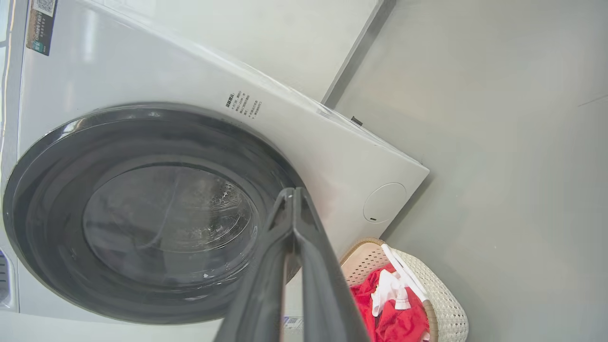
Need to know the nearer one: the point at (499, 225) or the point at (393, 127).
Options: the point at (499, 225) | the point at (393, 127)
the point at (499, 225)

please estimate depth for the point at (504, 90)
Options: 11.6 inches | 4.5 inches | 18.6 inches | 7.2 inches
18.6 inches

Can you tell if the point at (253, 226) is more than 39 inches away from the camera?
Options: Yes | No
No

